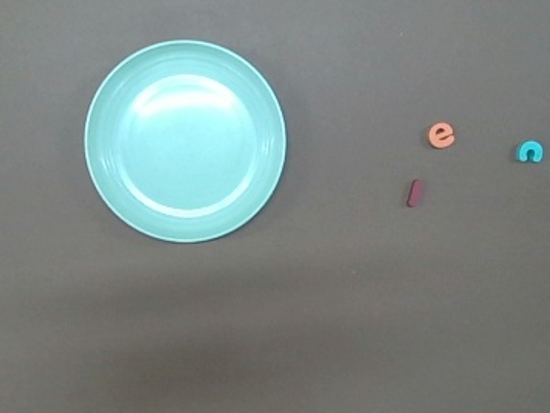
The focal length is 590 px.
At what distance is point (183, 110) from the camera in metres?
0.590

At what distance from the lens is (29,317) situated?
60.2cm

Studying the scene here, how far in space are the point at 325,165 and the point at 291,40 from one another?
0.429 ft

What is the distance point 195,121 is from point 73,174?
137 mm

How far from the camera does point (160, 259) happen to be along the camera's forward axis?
0.610 m

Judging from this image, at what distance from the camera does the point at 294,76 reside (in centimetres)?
60.5

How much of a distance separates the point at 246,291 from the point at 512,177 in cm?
30.4

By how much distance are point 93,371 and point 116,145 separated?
9.55 inches

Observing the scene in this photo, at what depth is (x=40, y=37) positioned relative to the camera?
1.881 feet

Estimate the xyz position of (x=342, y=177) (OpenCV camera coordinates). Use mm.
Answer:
(68, -30, 621)

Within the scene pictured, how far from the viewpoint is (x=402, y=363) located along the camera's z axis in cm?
65.0

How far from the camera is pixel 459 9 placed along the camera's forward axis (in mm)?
615

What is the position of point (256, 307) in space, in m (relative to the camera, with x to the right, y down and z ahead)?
(-0.020, 0.107, 0.627)

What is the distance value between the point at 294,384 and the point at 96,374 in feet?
0.701

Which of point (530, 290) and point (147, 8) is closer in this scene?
point (147, 8)

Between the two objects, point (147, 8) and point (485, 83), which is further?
point (485, 83)

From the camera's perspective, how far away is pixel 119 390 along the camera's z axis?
2.037 ft

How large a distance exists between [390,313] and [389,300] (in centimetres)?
1.4

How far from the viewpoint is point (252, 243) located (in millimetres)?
619

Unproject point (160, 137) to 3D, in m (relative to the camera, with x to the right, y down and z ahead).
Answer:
(-0.116, -0.069, 0.591)
